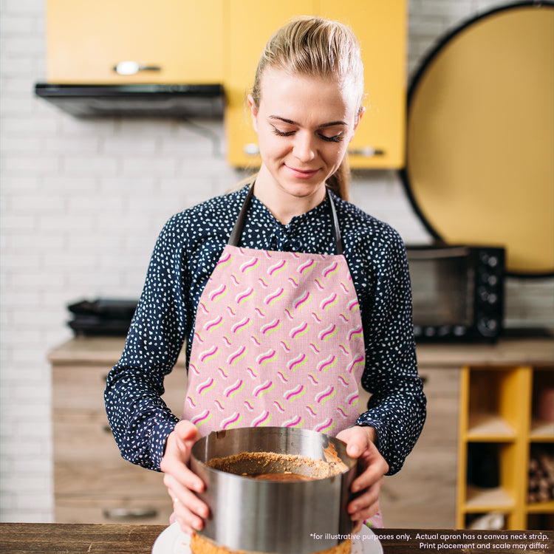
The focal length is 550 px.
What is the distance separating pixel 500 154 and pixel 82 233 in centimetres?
193

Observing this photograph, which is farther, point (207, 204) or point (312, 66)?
point (207, 204)

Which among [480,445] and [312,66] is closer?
[312,66]

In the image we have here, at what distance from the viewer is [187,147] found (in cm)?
246

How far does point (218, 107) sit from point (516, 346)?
1.52 m

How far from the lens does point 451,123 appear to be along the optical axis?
2467 mm

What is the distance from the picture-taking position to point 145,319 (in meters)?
1.03

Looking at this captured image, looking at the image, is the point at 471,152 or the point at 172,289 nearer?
the point at 172,289

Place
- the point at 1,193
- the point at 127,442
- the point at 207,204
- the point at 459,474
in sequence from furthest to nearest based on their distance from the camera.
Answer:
the point at 1,193 > the point at 459,474 > the point at 207,204 > the point at 127,442

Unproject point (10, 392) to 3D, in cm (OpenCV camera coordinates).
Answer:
(-121, 53, 250)

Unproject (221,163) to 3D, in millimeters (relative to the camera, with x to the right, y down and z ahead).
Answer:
(-249, -513, 2482)

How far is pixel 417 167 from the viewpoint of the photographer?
2.49 metres

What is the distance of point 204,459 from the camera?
27.3 inches

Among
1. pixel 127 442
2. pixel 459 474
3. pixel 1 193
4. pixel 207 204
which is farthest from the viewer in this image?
pixel 1 193

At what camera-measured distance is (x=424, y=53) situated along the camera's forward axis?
96.5 inches

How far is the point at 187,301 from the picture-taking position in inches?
42.6

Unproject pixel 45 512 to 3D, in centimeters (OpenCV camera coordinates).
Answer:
(-107, 108, 253)

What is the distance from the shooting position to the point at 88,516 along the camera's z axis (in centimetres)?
205

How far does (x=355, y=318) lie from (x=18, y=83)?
6.80 ft

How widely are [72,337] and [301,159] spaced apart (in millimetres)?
1683

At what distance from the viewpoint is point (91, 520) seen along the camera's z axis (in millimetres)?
2053

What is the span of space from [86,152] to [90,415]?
1.16 metres

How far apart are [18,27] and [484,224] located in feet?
7.34
